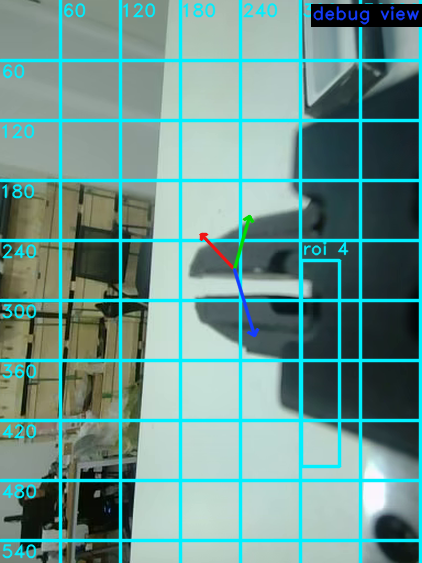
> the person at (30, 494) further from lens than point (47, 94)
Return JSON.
{"answer": true}
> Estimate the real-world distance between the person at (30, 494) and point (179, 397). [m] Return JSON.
{"answer_m": 3.84}
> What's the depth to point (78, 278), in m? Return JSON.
{"answer_m": 2.87}
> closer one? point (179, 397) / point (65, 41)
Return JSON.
{"answer": "point (179, 397)"}
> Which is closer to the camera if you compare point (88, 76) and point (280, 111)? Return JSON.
{"answer": "point (280, 111)"}
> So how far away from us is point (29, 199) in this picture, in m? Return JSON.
{"answer_m": 3.05}
